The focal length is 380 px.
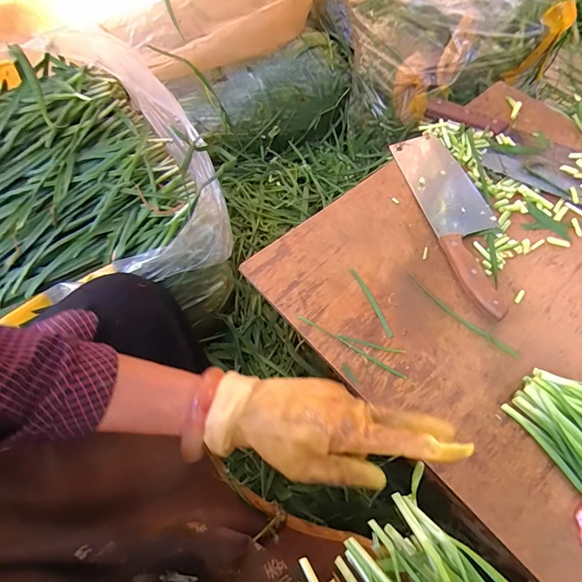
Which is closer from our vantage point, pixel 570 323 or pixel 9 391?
pixel 9 391

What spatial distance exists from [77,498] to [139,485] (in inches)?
2.48

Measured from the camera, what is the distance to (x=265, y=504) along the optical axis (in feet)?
1.474

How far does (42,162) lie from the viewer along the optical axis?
46.6 cm

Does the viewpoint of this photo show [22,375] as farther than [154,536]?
No

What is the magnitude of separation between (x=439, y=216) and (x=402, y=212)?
1.86 inches

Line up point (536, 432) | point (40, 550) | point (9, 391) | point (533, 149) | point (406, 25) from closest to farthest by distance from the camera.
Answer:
point (9, 391) < point (40, 550) < point (536, 432) < point (533, 149) < point (406, 25)

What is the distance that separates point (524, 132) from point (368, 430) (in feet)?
1.724

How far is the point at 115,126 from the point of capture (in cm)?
47.4

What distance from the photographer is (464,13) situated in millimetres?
665

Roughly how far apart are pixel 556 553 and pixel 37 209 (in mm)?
629

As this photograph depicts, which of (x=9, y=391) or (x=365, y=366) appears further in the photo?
(x=365, y=366)

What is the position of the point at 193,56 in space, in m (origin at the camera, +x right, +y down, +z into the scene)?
(-0.201, -0.480, 0.772)

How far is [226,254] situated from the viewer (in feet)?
1.555

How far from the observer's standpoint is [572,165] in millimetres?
521

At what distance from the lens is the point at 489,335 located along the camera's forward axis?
1.353 ft

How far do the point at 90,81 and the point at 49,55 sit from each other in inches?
2.11

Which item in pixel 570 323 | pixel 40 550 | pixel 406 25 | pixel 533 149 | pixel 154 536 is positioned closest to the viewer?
pixel 40 550

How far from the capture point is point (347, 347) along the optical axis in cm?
40.5

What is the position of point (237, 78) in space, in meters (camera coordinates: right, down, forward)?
(-0.119, -0.474, 0.841)

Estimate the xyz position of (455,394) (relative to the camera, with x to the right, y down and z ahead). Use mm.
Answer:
(167, 105, 384)

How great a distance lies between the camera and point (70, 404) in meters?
0.242

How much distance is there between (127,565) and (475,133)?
2.128 ft
